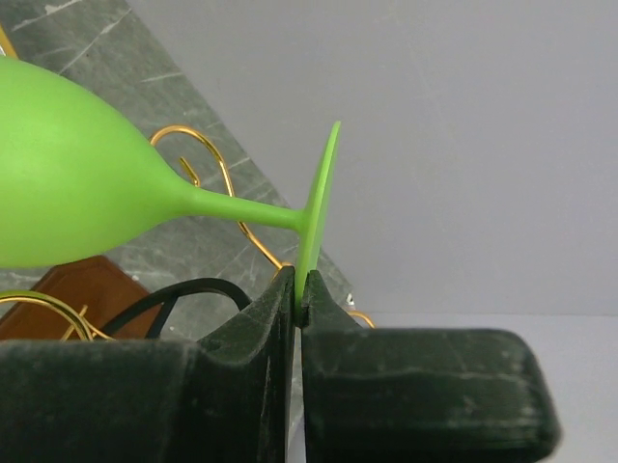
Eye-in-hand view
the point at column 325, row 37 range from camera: 16 inches
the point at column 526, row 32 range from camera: 13 inches
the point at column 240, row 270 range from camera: 22 inches
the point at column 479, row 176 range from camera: 18 inches
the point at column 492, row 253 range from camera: 20 inches
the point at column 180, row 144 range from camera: 20 inches
